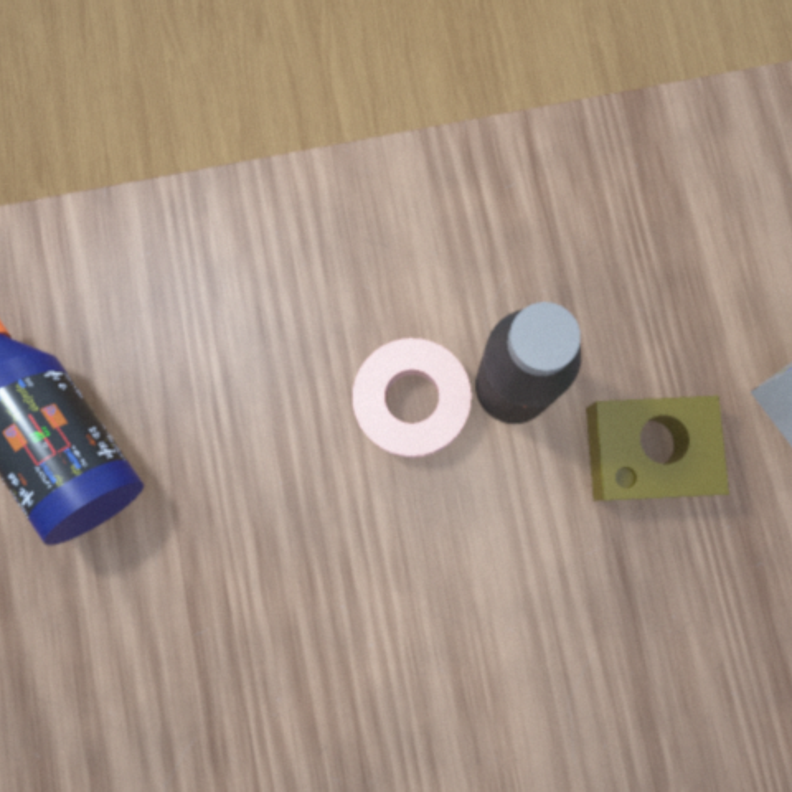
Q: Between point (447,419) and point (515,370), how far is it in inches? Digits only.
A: 3.8
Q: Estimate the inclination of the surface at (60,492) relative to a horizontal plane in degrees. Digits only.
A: 3
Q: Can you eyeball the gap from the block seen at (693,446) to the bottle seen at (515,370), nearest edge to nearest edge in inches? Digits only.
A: 0.9
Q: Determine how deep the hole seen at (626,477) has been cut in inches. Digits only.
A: 0.3
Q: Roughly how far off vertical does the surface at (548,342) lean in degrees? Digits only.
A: 90
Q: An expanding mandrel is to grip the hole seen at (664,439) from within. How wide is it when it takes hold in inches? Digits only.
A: 1.1
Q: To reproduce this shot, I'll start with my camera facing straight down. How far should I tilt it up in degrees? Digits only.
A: 9
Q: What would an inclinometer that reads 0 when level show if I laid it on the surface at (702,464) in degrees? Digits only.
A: 0
